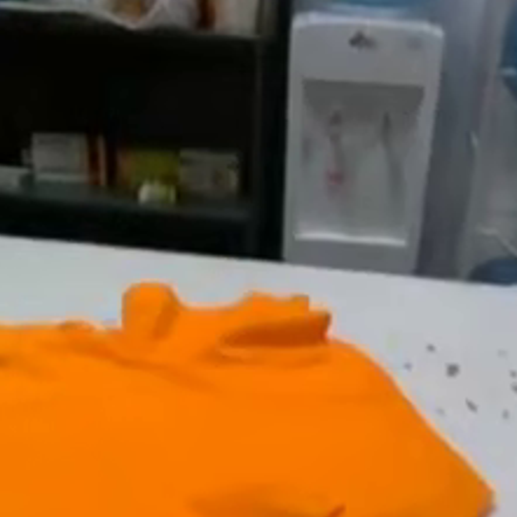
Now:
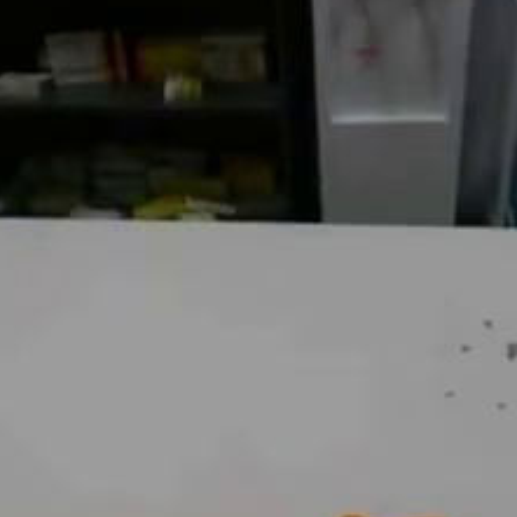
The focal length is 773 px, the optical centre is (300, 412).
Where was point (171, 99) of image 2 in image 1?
[146, 201]
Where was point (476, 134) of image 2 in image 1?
[430, 264]
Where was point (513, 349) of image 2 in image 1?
[453, 369]
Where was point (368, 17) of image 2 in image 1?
[337, 145]
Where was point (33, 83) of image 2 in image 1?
[14, 175]
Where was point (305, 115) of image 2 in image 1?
[271, 229]
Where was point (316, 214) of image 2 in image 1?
hidden
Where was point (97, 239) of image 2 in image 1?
[56, 255]
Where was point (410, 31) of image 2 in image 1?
[375, 161]
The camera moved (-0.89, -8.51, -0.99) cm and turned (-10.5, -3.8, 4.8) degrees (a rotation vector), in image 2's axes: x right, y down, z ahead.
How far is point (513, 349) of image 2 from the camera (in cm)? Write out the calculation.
Match in image 1: (453, 369)
Lens distortion: small
Without the rotation = (453, 369) rotated by (10.5, 3.8, -4.8) degrees = (502, 206)
Parallax in y = 206 − 349 = -143 px
Pixels from centre = 206 − 412 = -206 px
Depth = (focal length × move down − pixels from centre × move ahead) ÷ parallax = (773 × (-8.51) − (-206) × (-0.99)) ÷ (-143) = (-6578.23 − 203.94) ÷ (-143) = -6782.17 ÷ (-143) = 47.4 cm
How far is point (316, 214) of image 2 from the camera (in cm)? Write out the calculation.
Match in image 1: hidden, so can't triangulate
Depth ≈ 187.9 cm
